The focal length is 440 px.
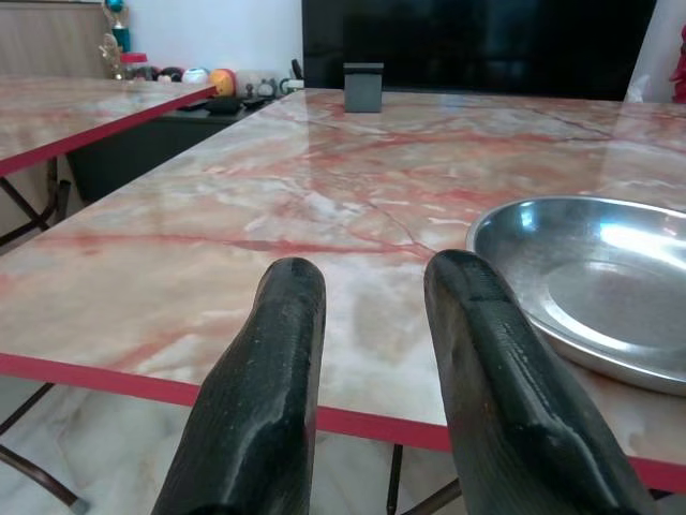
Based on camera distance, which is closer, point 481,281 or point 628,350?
point 481,281

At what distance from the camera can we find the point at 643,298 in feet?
0.90

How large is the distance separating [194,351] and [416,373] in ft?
0.40

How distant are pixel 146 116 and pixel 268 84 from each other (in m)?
0.94

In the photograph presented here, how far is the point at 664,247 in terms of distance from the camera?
0.996 ft

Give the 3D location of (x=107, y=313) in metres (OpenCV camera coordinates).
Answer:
(-0.149, 0.037, 0.269)

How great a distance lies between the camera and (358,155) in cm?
54.4

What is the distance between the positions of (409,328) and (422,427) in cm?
6.6

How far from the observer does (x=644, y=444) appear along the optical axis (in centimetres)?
18.8

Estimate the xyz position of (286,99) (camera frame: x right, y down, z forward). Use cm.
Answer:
(-11.9, -31.7, 87.7)

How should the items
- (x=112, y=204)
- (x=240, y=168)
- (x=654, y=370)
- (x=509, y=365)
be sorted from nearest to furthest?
(x=509, y=365)
(x=654, y=370)
(x=112, y=204)
(x=240, y=168)

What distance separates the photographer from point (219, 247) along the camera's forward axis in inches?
13.39

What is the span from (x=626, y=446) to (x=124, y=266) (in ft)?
1.06

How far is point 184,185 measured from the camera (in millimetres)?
459

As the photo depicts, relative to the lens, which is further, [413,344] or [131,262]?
[131,262]

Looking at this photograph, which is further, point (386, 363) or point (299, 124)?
point (299, 124)

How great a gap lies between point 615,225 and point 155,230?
0.37m

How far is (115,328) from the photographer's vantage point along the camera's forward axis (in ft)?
0.84

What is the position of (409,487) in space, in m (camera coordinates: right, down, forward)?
(0.137, 0.493, 0.911)

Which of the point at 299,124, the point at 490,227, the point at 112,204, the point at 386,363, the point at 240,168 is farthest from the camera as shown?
the point at 299,124

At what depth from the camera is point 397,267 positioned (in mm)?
310

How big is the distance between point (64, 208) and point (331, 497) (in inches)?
34.96

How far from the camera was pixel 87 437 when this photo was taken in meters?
1.02
